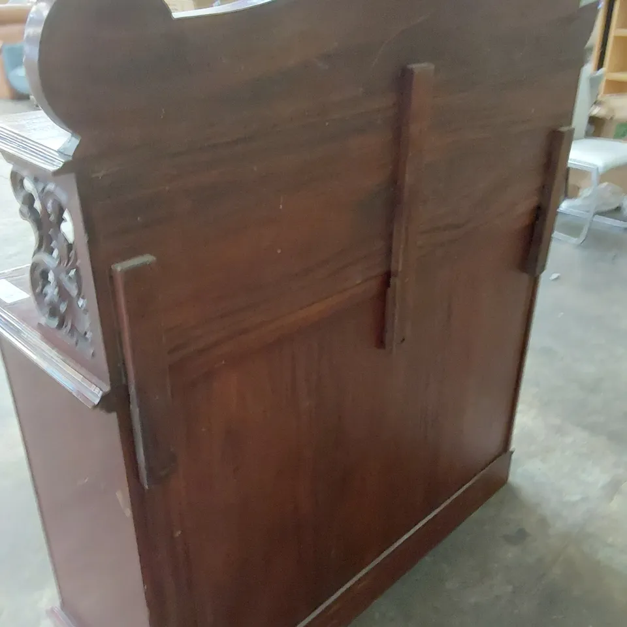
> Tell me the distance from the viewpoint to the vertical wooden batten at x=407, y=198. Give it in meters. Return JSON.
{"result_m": 2.06}
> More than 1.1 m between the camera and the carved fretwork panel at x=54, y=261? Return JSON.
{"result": true}
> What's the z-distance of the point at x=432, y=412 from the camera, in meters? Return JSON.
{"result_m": 2.53}
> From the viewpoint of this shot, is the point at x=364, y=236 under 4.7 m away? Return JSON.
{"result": true}
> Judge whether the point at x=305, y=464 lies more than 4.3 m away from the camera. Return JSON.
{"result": false}
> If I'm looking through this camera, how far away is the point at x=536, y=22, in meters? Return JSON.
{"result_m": 2.22}
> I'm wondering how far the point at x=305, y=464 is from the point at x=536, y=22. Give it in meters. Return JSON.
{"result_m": 1.08}
